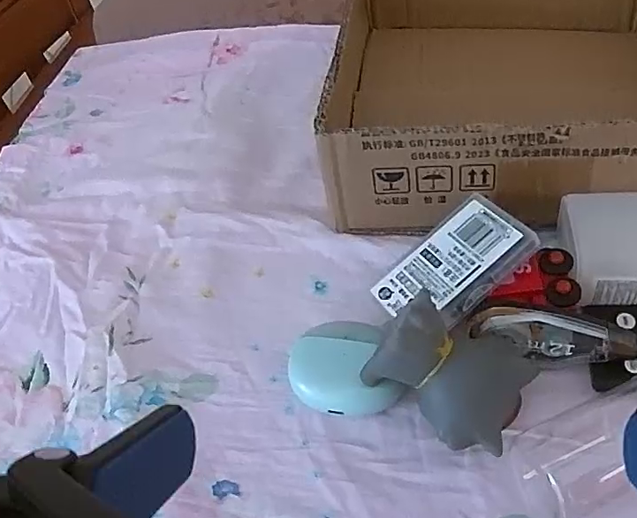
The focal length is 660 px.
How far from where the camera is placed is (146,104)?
529 mm

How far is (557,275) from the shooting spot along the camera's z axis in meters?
0.327

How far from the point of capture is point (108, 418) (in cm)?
33.0

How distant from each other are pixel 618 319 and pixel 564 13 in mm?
317

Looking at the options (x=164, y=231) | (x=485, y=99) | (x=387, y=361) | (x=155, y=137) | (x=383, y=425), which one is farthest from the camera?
(x=155, y=137)

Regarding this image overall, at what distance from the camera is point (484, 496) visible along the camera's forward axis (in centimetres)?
27.9

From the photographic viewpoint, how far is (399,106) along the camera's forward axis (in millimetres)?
461

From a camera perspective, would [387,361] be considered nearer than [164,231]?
Yes

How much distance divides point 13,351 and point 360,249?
0.223 metres

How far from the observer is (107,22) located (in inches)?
26.61

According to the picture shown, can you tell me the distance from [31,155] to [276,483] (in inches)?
13.87

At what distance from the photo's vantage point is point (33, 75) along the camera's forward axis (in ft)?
2.229

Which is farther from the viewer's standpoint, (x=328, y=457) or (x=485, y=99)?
(x=485, y=99)

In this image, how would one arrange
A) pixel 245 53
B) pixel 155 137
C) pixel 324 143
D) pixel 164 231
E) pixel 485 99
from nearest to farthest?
pixel 324 143 → pixel 164 231 → pixel 485 99 → pixel 155 137 → pixel 245 53

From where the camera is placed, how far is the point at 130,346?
1.183ft

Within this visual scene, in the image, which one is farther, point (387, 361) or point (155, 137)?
point (155, 137)

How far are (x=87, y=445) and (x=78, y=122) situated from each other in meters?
0.306

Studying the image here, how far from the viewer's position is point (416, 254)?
0.354 metres

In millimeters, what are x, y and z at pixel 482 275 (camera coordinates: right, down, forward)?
(81, 8, 321)

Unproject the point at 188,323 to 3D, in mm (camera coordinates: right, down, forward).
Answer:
(-74, 37, 369)

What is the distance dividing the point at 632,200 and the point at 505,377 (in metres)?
0.135

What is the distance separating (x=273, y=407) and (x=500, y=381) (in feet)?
0.376

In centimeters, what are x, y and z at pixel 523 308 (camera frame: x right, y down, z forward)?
(9.7, 2.4, 30.2)
